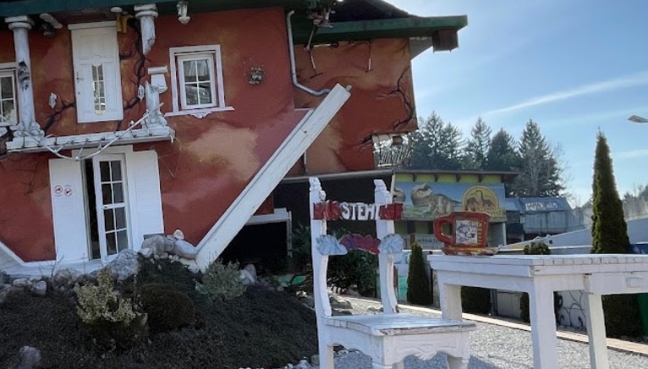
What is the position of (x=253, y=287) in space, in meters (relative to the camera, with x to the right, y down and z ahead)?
(-1.10, 1.59, 10.44)

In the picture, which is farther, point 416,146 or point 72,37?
point 416,146

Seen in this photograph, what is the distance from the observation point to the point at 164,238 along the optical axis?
34.7 ft

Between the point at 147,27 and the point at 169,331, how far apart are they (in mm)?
5475

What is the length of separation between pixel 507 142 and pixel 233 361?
6339 centimetres

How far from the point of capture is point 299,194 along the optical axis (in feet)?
52.0

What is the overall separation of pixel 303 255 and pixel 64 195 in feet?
17.6

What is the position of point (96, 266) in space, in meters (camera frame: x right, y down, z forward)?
(-3.71, 1.33, 10.74)

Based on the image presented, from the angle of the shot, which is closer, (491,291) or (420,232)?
(491,291)

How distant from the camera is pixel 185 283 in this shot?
9638mm

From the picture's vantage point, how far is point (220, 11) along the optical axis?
11879 millimetres

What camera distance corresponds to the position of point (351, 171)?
15331 mm

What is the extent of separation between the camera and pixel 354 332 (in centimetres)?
458

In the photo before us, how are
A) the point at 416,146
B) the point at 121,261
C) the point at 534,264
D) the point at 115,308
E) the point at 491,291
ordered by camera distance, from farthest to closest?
the point at 416,146 > the point at 491,291 > the point at 121,261 > the point at 115,308 > the point at 534,264

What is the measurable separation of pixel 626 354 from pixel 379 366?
18.3 feet

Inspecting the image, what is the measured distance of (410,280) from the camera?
60.8 feet

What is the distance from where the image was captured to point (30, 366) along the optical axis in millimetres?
7059

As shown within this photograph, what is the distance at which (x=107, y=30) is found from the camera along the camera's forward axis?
11.7m

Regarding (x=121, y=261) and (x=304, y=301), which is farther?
(x=304, y=301)

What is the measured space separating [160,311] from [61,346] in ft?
3.87

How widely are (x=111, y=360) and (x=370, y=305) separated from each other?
7.26 m

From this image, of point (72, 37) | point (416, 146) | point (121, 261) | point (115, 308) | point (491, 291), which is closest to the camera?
point (115, 308)

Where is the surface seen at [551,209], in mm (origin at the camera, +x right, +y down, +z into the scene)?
(15952, 1717, 49212)
